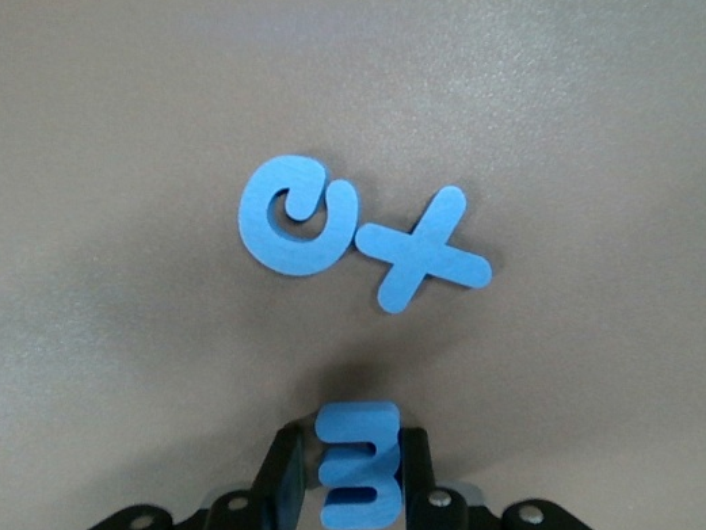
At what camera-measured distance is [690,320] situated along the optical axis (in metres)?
0.144

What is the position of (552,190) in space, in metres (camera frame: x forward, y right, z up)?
(0.143, 0.055, 0.021)

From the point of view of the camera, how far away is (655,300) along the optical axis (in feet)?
0.473

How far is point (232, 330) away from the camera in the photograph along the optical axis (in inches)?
6.06

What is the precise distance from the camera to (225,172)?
0.148 metres

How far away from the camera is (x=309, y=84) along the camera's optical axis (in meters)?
0.143

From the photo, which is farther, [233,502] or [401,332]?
[401,332]

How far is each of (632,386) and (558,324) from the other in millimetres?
29

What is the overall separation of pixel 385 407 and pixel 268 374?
0.035 m

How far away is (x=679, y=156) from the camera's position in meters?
0.139

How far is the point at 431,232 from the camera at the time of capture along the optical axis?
0.457ft

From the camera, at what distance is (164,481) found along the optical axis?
0.161 metres

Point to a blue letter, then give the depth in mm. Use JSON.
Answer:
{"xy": [359, 485], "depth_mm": 151}

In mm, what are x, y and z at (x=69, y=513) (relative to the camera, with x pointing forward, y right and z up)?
(164, -86, -76)

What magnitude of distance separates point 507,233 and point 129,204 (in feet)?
0.349

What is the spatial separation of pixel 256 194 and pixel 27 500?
119mm
